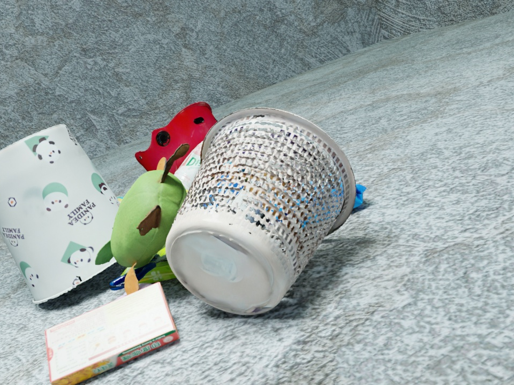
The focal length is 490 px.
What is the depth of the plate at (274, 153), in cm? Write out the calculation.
Edge pixels: (235, 152), (316, 157)
Physical size ≈ 17.4 cm
Size in the image = √((316 − 235)² + (157 − 152)²) = 81 px
Distance = focal length × physical size / size in the image = 490 × 17.4 / 81 = 105.3 cm
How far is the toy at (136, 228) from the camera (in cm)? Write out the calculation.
Edge pixels: (187, 143), (123, 287)
Physical size ≈ 22.6 cm
Size in the image = √((187 − 123)² + (287 − 143)²) = 158 px
Distance = focal length × physical size / size in the image = 490 × 22.6 / 158 = 70.1 cm
